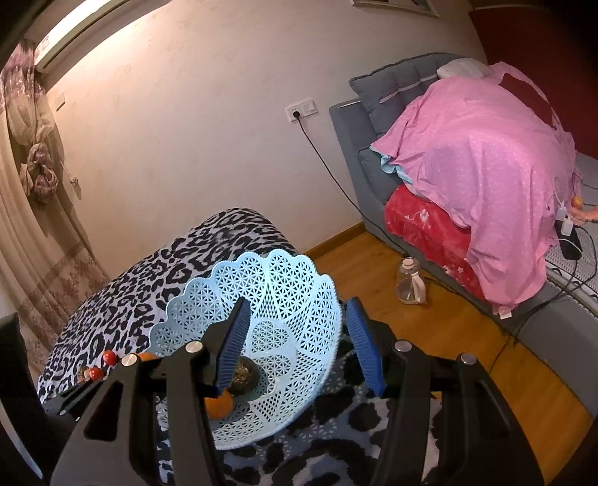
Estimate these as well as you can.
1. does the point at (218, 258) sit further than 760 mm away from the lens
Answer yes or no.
no
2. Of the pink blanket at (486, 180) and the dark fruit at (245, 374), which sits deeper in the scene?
the pink blanket
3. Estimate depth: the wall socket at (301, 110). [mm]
1148 mm
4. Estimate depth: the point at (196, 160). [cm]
108.2 cm
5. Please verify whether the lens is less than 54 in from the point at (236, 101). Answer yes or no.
yes
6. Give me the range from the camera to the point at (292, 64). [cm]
101.5 cm
